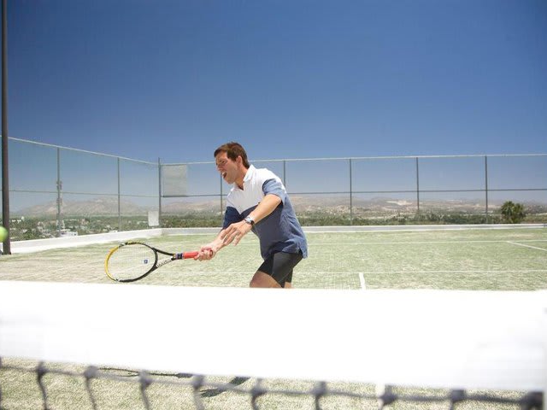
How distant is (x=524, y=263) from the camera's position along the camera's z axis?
896 cm

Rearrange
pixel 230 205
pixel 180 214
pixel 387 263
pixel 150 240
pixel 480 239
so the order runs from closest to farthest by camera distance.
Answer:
pixel 230 205
pixel 387 263
pixel 480 239
pixel 150 240
pixel 180 214

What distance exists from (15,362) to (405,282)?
18.5ft

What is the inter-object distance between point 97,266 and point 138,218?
32.6 feet

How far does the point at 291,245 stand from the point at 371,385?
1124 millimetres

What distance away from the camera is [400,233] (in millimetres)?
17854

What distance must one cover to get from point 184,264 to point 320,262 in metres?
3.18

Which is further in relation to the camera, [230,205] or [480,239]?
[480,239]

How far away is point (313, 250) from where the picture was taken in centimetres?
1222

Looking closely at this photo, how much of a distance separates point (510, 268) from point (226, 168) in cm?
728

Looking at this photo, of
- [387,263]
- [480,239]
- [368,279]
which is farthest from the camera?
[480,239]

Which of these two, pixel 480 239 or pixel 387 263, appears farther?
pixel 480 239

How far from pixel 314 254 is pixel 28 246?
29.2 feet

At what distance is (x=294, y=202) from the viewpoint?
1904cm

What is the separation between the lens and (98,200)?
16.6m

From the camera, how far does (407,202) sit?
61.6 feet

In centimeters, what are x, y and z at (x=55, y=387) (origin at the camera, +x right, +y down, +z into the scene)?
(-145, 122, 288)

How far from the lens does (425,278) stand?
7.55 metres

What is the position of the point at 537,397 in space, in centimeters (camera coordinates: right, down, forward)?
(68, 50, 111)

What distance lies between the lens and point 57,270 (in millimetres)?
9033

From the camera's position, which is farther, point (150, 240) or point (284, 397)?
point (150, 240)

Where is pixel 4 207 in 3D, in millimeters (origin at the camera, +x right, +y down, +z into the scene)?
(-7058, 81, 11332)

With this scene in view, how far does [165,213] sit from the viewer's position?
67.9 feet
